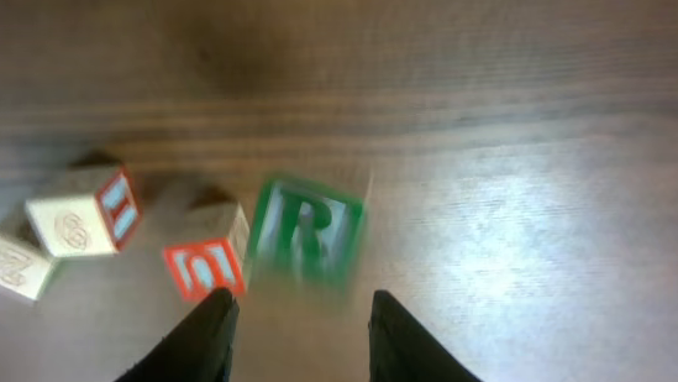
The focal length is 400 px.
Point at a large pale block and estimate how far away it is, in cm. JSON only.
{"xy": [84, 212], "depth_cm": 16.5}
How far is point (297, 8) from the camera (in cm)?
16.1
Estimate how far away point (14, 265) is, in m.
0.180
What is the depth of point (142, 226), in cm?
20.3
